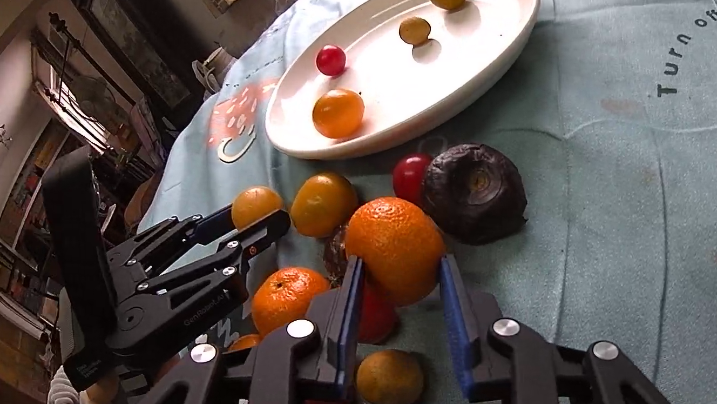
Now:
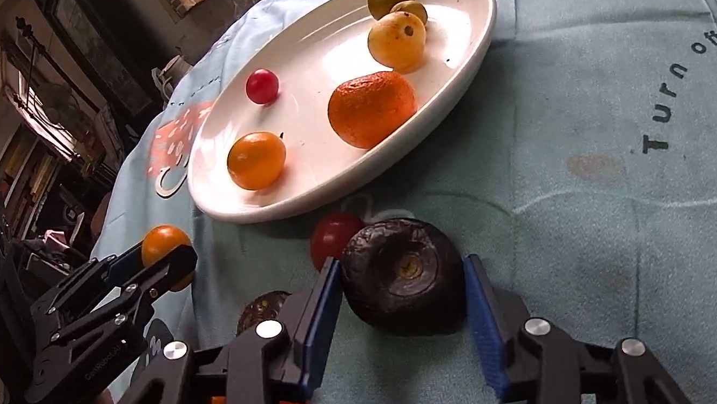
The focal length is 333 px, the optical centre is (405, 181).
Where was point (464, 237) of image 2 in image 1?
[525, 160]
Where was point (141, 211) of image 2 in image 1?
[200, 178]
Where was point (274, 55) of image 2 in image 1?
[338, 35]
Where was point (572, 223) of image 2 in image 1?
[607, 143]
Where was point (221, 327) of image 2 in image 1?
[300, 258]
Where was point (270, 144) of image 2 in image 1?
[351, 98]
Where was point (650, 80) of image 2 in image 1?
[661, 46]
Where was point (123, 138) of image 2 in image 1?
[160, 130]
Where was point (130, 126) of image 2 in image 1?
[167, 118]
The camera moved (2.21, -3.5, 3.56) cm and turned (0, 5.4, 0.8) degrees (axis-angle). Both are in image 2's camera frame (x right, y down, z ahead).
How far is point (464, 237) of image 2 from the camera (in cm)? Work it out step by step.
Match in image 1: (525, 160)
Lens distortion: small
Without the rotation = (525, 160) rotated by (0, -5.4, -0.8) degrees = (490, 159)
Parallax in y = 159 - 237 = -78 px
Pixels from centre = 159 - 181 = -22 px
Depth = (focal length × move down - pixels from centre × move ahead) / parallax = (333 × (-3.5) - (-22) × 3.56) / (-78) = (-1165.5 - (-78.32)) / (-78) = -1087.18 / (-78) = 13.9 cm
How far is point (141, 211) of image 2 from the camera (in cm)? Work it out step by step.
Match in image 1: (200, 178)
Lens distortion: too large to triangulate
Depth by eye ≈ 29.7 cm
